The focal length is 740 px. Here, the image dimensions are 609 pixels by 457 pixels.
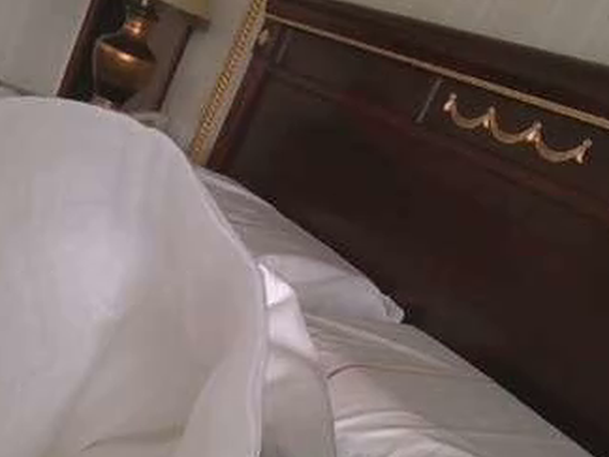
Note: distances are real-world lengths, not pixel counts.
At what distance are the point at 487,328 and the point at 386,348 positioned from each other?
1.102 feet

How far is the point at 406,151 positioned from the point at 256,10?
94.1 centimetres

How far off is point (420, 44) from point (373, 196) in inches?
13.16

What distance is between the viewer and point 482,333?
53.13 inches

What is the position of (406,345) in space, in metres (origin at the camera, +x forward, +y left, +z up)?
(1.136, -0.155, -0.180)

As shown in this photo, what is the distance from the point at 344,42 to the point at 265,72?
335mm

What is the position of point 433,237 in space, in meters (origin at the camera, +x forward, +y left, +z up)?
(1.490, -0.252, -0.021)

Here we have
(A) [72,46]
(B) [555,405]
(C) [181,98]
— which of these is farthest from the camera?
(A) [72,46]

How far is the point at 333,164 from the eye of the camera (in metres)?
1.78

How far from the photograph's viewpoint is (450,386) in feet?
3.39

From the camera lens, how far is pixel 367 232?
5.371 feet

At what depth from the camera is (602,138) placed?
1254mm

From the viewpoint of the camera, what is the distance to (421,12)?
1.74 m

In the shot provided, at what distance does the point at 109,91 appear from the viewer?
8.037ft

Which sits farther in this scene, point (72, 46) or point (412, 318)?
point (72, 46)

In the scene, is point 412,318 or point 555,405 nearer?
point 555,405

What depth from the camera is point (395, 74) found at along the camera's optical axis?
168.5 cm

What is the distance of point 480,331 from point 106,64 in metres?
1.60

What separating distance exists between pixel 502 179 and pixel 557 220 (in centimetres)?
14.6

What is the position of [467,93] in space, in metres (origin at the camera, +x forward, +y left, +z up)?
(1.503, -0.315, 0.263)

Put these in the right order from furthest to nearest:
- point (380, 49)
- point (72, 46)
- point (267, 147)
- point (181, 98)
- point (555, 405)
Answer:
point (72, 46) → point (181, 98) → point (267, 147) → point (380, 49) → point (555, 405)

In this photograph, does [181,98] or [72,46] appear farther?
[72,46]

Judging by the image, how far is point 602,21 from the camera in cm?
137.3
